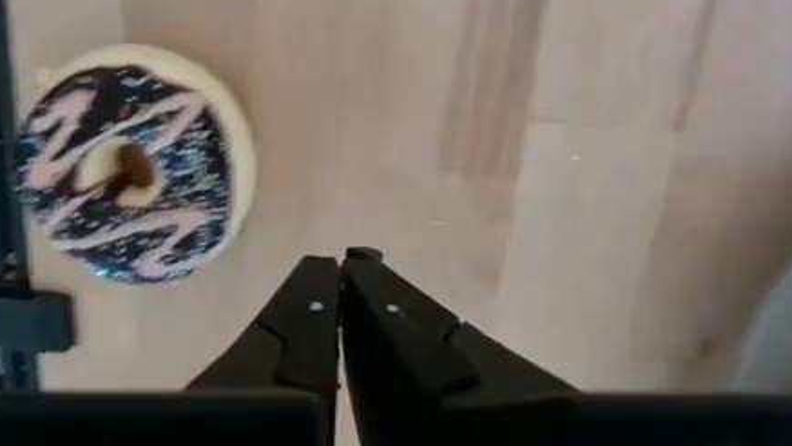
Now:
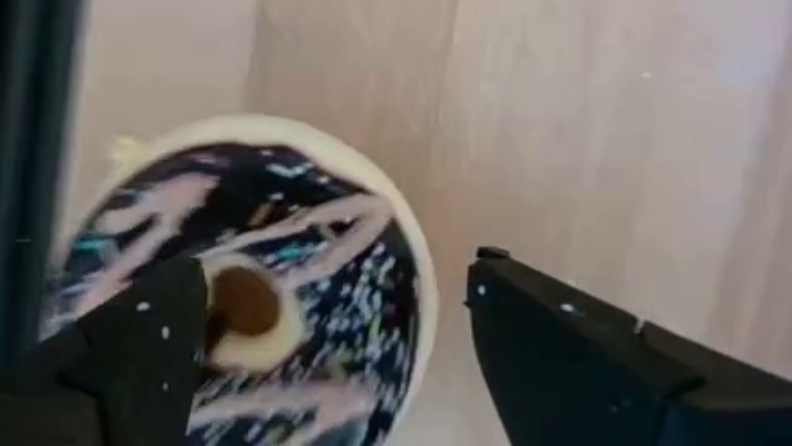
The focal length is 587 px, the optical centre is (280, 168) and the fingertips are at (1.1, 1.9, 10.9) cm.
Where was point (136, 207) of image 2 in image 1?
[50, 114]
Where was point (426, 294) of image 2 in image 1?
[237, 148]
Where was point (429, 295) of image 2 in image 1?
[240, 148]
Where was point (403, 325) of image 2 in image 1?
[220, 169]
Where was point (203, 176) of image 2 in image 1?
[87, 91]
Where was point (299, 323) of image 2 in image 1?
[161, 174]
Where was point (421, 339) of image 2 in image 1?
[236, 176]
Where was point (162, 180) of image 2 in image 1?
[62, 96]
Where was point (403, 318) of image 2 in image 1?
[220, 165]
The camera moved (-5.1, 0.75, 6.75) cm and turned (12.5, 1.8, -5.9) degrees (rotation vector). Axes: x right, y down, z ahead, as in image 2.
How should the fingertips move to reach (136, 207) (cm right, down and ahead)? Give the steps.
In image 1: (50, 114)
Lens distortion: small
With the camera's turn undone = (50, 114) rotated by (-12.5, -1.8, 5.9) degrees = (29, 218)
Disparity in x = 29 - 136 = -107 px
Pixels from centre = 29 - 280 = -251 px
Depth = (focal length · move right - pixels from centre · move ahead) / disparity = (587 · (-5.1) - (-251) · 6.75) / (-107) = (-2993.7 - (-1694.25)) / (-107) = -1299.45 / (-107) = 12.1 cm
Right of the camera = (x - centre x) · depth / focal length = (136 - 280) · 12.1 / 587 = -3.0 cm
Down from the camera = (y - centre y) · depth / focal length = (207 - 168) · 12.1 / 587 = 0.8 cm
From the fingertips = (right, down, depth) - fingertips = (-3.0, 0.8, 12.1) - (1.1, 1.9, 10.9) = (-4.1, -1.1, 1.2) cm
Between the fingers? maybe
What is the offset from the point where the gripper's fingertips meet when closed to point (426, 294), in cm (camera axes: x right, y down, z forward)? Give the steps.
In image 1: (237, 148)
Lens distortion: small
With the camera's turn undone = (237, 148) rotated by (-12.5, -1.8, 5.9) degrees = (213, 272)
Disparity in x = 213 - 426 = -213 px
Pixels from centre = 213 - 280 = -67 px
Depth = (focal length · move right - pixels from centre · move ahead) / disparity = (587 · (-5.1) - (-67) · 6.75) / (-213) = (-2993.7 - (-452.25)) / (-213) = -2541.45 / (-213) = 11.9 cm
Right of the camera = (x - centre x) · depth / focal length = (426 - 280) · 11.9 / 587 = 3.0 cm
Down from the camera = (y - centre y) · depth / focal length = (294 - 168) · 11.9 / 587 = 2.6 cm
From the fingertips = (right, down, depth) - fingertips = (3.0, 2.6, 11.9) - (1.1, 1.9, 10.9) = (1.9, 0.7, 1.0) cm
Between the fingers? maybe
